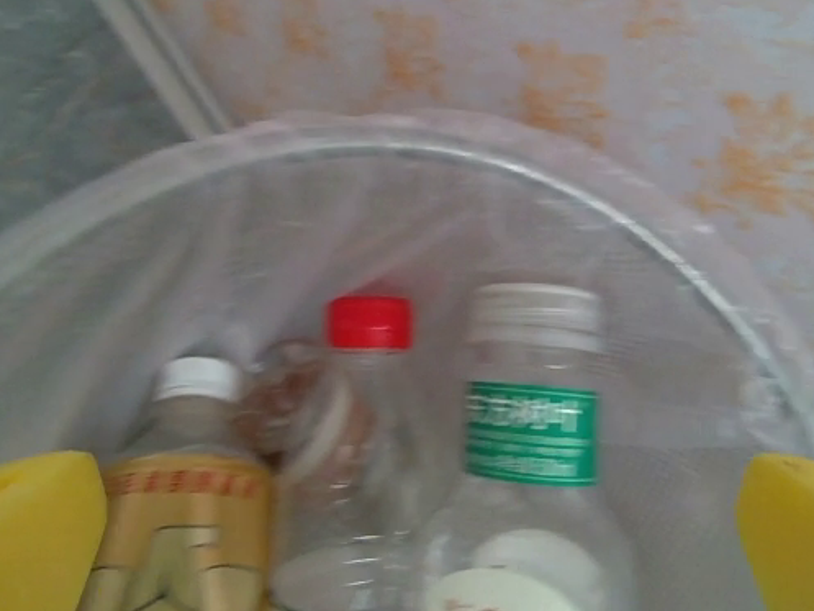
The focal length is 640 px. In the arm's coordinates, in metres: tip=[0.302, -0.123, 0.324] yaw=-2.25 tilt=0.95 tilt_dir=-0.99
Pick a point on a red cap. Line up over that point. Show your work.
Red cap: pixel (359, 321)
Going straight down, the gripper lands at: (251, 511)
Offset right in the picture ~ 0.026 m
Offset up in the picture ~ 0.061 m
Picture right, in the arm's axes = (cos(yaw), sin(yaw)) = (cos(-2.25), sin(-2.25)) = (-0.628, -0.778)
Picture up, in the arm's axes = (-sin(yaw), cos(yaw)) = (0.778, -0.628)
Move = offset right * picture right + offset up * picture up = 0.026 * (-0.628, -0.778) + 0.061 * (0.778, -0.628) = (0.031, -0.059) m
Target = tip + move = (0.302, -0.123) + (0.031, -0.059) = (0.333, -0.182) m
Distance to move = sqrt(0.031**2 + (-0.059)**2) = 0.067 m
Lined up before moving (within 0.02 m)? 0.067 >= 0.02, so no
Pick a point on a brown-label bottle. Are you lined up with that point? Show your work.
Brown-label bottle: pixel (180, 559)
Going straight down, the gripper lands at: (251, 511)
Offset right in the picture ~ -0.021 m
Offset up in the picture ~ -0.014 m
Picture right, in the arm's axes = (cos(yaw), sin(yaw)) = (cos(-2.25), sin(-2.25)) = (-0.628, -0.778)
Picture up, in the arm's axes = (-sin(yaw), cos(yaw)) = (0.778, -0.628)
Move = offset right * picture right + offset up * picture up = -0.021 * (-0.628, -0.778) + (-0.014) * (0.778, -0.628) = (0.002, 0.025) m
Target = tip + move = (0.302, -0.123) + (0.002, 0.025) = (0.304, -0.098) m
Distance to move = sqrt(0.002**2 + 0.025**2) = 0.025 m
Lined up (within 0.02 m)? 0.025 >= 0.02, so no
